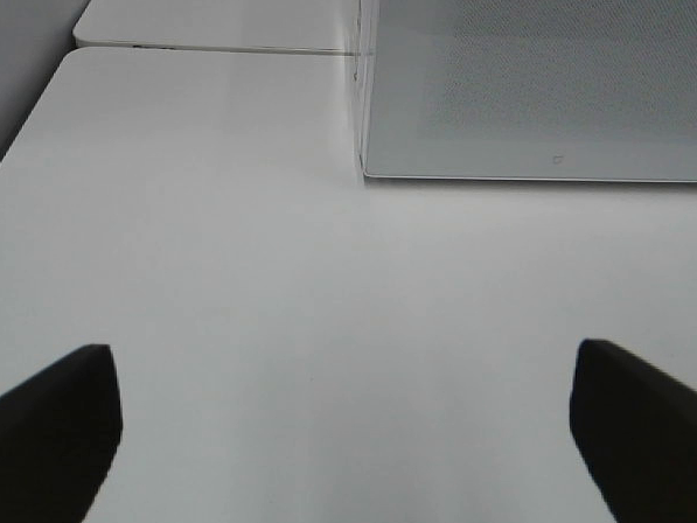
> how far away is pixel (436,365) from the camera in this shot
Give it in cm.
40 centimetres
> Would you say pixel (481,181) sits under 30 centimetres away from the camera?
nope
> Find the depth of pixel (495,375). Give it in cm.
40 centimetres
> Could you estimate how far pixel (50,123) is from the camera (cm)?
57 centimetres
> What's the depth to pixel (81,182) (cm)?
51 centimetres
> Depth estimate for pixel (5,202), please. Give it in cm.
50 centimetres
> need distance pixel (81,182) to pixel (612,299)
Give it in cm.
45 centimetres
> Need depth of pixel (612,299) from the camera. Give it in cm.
44 centimetres
